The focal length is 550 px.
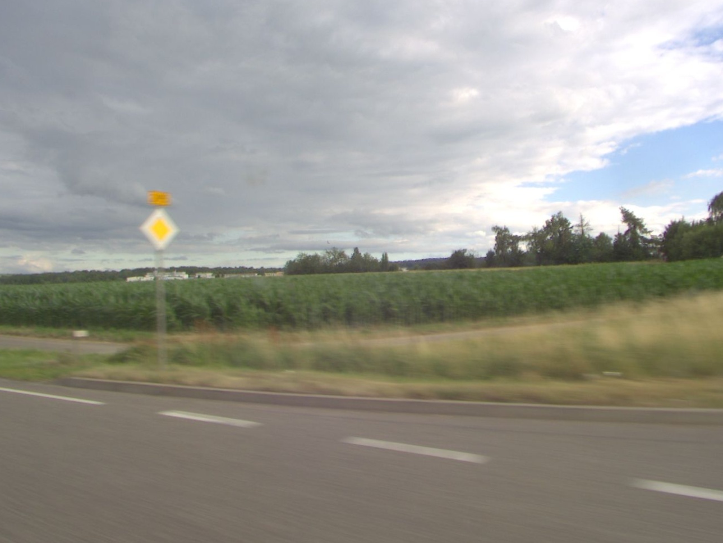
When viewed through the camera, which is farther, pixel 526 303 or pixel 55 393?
pixel 526 303

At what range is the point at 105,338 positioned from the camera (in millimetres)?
22835

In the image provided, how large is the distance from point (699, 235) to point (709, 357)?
7685cm

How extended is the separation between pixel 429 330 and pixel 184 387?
45.4 ft

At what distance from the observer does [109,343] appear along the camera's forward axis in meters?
21.5

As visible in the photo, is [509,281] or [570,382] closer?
[570,382]

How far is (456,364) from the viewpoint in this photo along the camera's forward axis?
430 inches

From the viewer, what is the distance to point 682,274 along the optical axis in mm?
30398

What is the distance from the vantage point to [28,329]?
86.2 ft

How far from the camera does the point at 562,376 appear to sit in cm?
912

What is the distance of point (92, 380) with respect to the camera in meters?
9.62

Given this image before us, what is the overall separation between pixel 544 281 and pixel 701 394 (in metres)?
23.3

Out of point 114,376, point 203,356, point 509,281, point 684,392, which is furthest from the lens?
point 509,281

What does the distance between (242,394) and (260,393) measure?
313 mm

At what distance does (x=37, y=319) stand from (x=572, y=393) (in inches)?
1121

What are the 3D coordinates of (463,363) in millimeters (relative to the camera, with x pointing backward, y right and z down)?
(-11048, 2067, 1784)

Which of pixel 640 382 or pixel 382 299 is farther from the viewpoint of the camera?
pixel 382 299

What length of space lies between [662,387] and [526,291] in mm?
19436

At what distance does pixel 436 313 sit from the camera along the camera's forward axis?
23275 mm

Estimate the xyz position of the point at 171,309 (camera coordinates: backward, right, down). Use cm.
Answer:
(-2279, -769, 150)

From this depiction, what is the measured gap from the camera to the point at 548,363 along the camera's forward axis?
30.9ft

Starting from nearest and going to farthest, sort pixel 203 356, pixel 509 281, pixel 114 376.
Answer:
pixel 114 376, pixel 203 356, pixel 509 281

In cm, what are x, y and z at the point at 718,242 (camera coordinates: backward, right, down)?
(-6456, 4308, -338)
